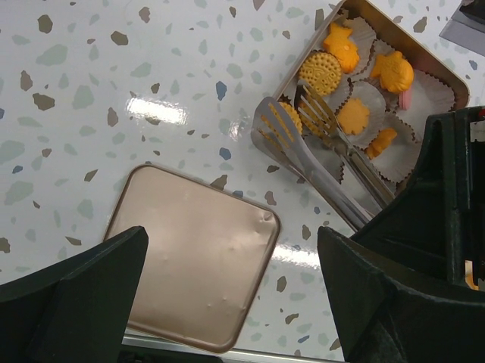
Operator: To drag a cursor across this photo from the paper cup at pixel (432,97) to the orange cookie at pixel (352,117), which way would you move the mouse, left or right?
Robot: left
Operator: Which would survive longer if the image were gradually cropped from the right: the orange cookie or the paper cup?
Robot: the orange cookie
